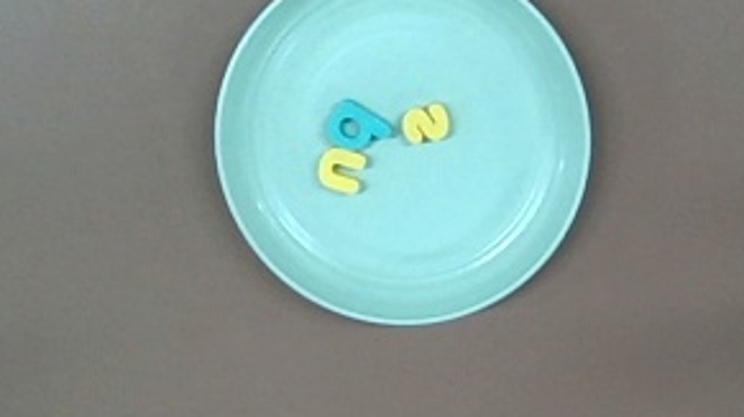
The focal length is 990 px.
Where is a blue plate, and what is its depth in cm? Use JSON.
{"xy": [456, 221], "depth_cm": 55.4}
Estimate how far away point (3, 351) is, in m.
0.579
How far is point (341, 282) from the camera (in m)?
0.556
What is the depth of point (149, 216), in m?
0.559
